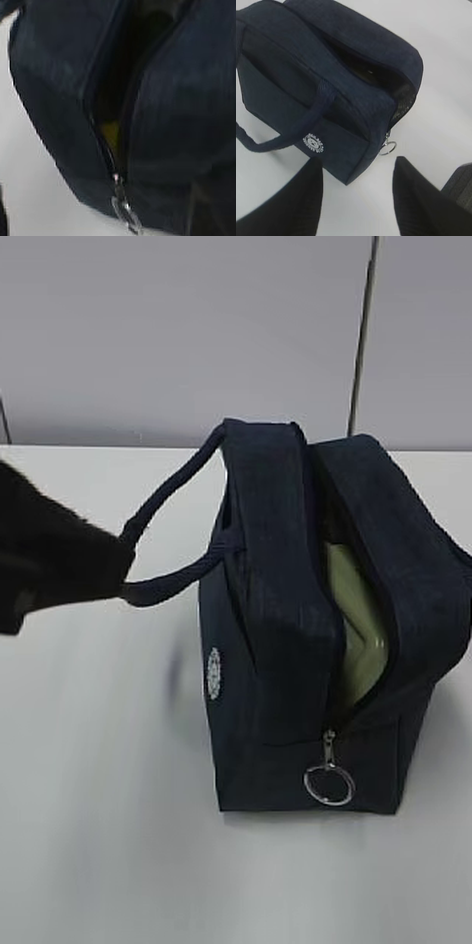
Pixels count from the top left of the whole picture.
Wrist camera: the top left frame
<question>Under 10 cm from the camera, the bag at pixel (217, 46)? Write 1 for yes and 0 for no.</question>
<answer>0</answer>
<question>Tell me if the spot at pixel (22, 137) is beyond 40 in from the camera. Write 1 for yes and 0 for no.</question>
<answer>0</answer>
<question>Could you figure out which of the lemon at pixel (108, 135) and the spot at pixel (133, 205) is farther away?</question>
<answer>spot at pixel (133, 205)</answer>
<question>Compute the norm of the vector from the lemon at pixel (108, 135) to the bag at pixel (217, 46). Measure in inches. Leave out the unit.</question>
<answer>3.1</answer>
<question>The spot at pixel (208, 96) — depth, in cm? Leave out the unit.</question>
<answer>27.0</answer>
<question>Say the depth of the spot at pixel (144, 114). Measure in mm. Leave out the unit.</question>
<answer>279</answer>
